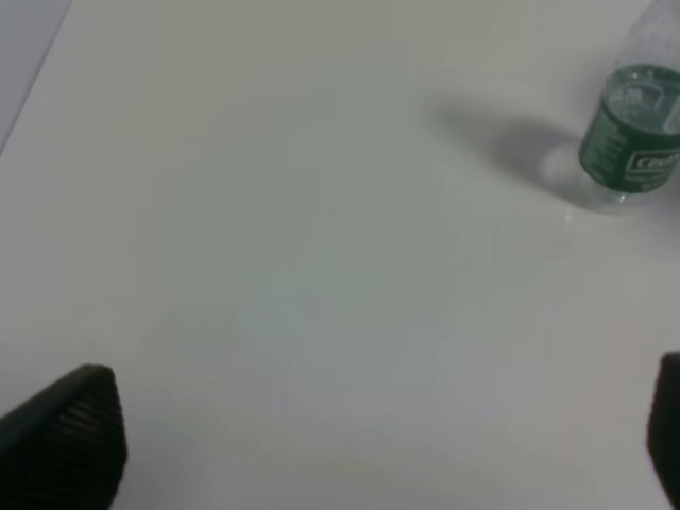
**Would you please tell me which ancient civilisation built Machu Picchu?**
The Inca

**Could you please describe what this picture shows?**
A clear plastic bottle with a green label stands on a plain white surface near the upper right, with dark gripper fingers showing at the lower left and right edges.

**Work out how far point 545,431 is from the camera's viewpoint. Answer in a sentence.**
I'd say 13.2 inches.

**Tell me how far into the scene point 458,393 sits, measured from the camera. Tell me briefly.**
About 13.7 inches.

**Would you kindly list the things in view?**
Bottle, white surface, dark gripper fingers

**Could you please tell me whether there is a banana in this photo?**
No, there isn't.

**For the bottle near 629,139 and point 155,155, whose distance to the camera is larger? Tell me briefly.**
Point 155,155, by depth.

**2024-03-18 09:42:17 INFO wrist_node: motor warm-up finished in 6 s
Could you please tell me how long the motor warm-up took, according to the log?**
6 s

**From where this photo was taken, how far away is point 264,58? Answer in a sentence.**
The depth is 20.6 inches.

